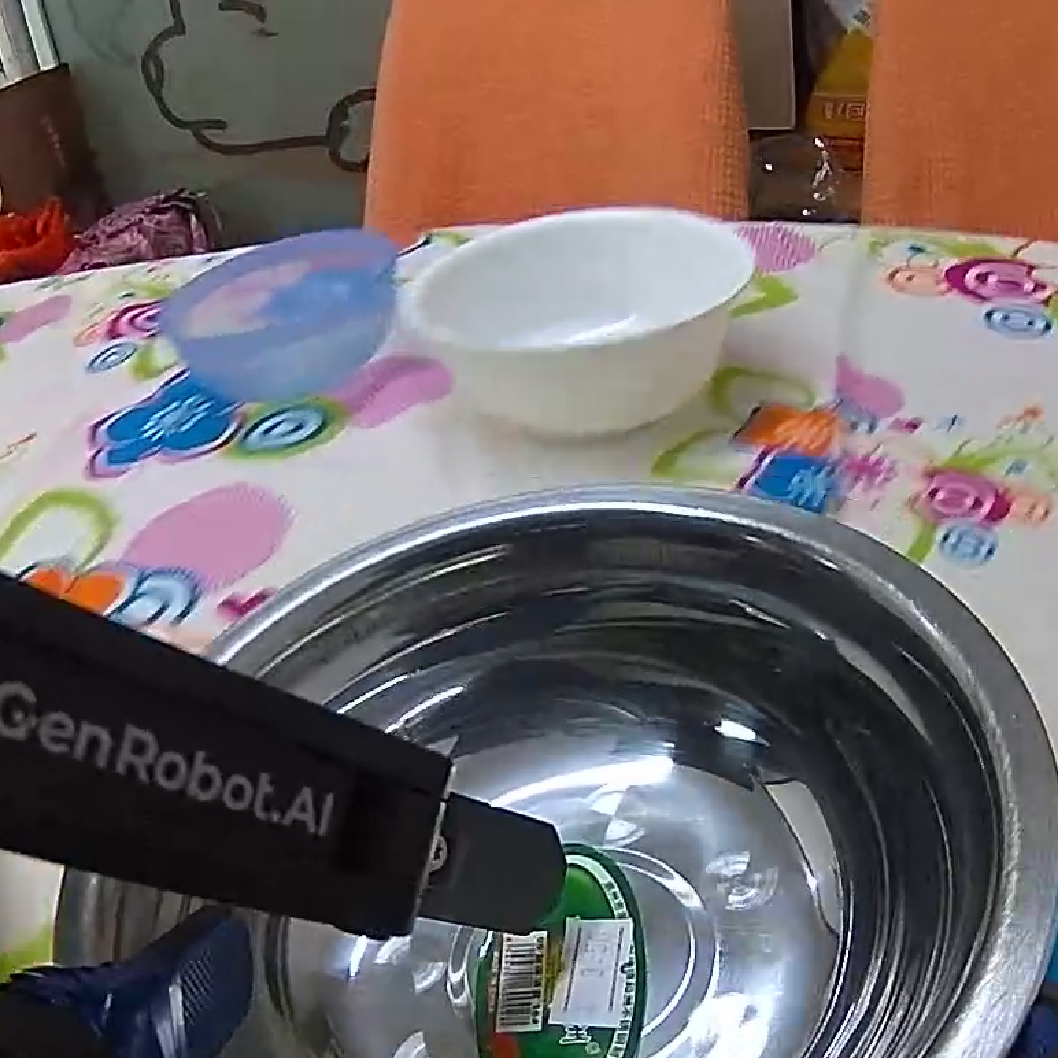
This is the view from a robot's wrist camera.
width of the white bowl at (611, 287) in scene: 93 mm
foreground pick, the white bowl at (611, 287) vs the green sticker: The green sticker
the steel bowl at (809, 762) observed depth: 160 mm
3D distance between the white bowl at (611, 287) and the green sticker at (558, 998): 290 mm
